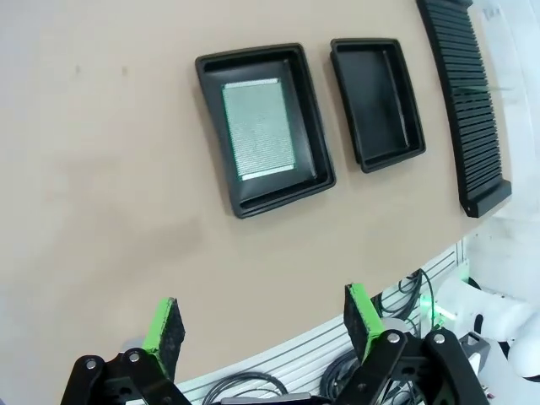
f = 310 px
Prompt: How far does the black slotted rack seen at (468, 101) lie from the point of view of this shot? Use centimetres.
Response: Approx. 50 centimetres

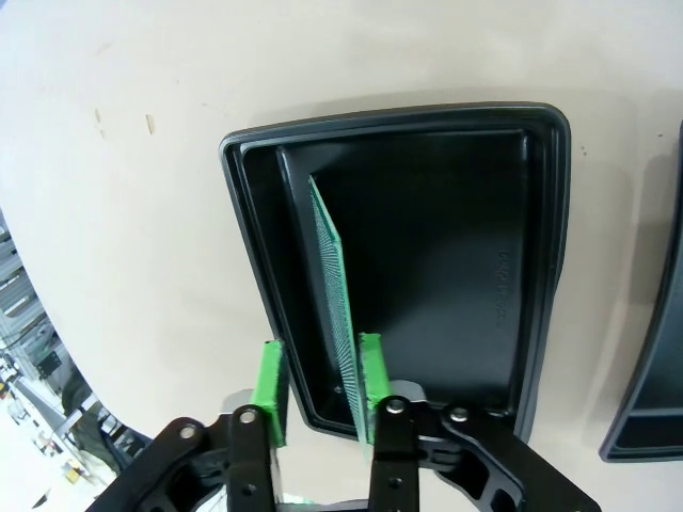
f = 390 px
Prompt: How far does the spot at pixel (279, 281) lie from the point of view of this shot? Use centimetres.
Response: Approx. 19 centimetres

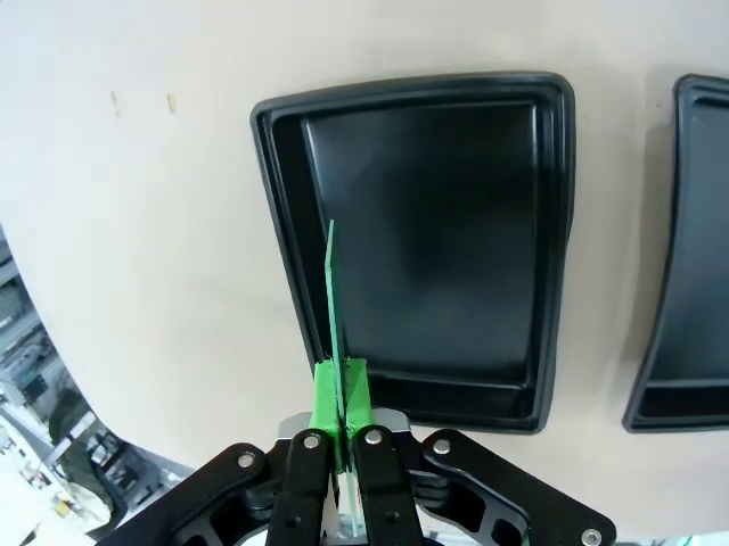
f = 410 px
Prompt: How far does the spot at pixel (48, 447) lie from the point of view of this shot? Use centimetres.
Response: Approx. 153 centimetres

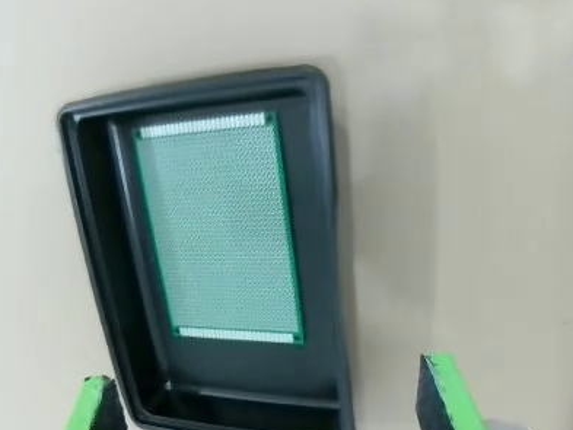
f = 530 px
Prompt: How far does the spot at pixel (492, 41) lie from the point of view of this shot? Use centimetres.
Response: Approx. 20 centimetres

